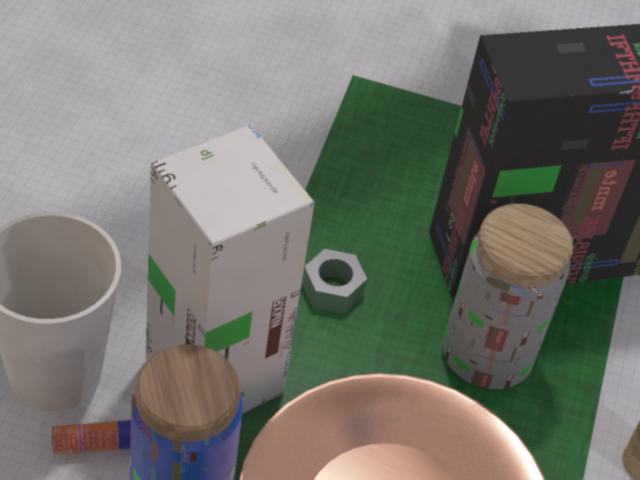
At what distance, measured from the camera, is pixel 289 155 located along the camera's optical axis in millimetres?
1109

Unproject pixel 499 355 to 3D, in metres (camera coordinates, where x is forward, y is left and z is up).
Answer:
(0.950, -0.118, -0.076)

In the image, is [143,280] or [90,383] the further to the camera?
[143,280]

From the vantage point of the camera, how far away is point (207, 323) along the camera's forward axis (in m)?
0.844

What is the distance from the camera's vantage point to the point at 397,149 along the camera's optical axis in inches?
44.19

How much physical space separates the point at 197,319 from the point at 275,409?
13.0 centimetres

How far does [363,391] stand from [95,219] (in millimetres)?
243

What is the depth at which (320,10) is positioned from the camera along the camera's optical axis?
48.01 inches

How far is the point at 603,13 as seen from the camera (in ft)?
4.125

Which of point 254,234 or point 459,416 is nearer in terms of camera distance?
point 254,234

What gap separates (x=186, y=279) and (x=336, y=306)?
18.9 centimetres

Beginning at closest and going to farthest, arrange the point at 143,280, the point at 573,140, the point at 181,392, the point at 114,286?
1. the point at 181,392
2. the point at 114,286
3. the point at 573,140
4. the point at 143,280

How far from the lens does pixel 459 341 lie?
963 millimetres

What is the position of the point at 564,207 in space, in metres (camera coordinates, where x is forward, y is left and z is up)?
(0.981, -0.166, 0.022)

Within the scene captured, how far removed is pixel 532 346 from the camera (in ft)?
3.124

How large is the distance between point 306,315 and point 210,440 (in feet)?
0.724

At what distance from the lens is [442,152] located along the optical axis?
112.6cm

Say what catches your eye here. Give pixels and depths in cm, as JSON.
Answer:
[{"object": "nut", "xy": [337, 269], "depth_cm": 102.8}, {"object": "jar", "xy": [507, 295], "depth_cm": 90.3}]
